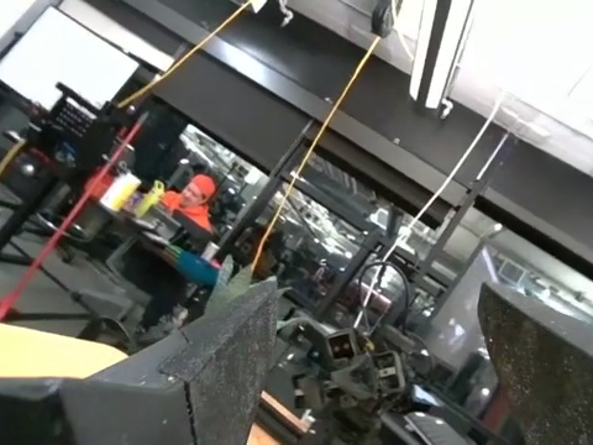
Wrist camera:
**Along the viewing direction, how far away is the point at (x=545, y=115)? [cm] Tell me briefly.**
The camera is separated from the point at (x=545, y=115) by 291.3 centimeters.

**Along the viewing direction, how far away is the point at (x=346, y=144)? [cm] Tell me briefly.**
The camera is separated from the point at (x=346, y=144) by 355.1 centimeters.

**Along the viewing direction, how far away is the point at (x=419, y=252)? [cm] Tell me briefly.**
The camera is separated from the point at (x=419, y=252) by 362.4 centimeters.

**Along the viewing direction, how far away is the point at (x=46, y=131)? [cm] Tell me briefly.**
The camera is separated from the point at (x=46, y=131) by 260.6 centimeters.

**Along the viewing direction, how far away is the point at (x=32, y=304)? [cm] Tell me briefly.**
The camera is separated from the point at (x=32, y=304) by 247.8 centimeters.

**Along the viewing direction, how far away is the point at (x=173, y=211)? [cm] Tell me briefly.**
The camera is separated from the point at (x=173, y=211) by 251.0 centimeters.

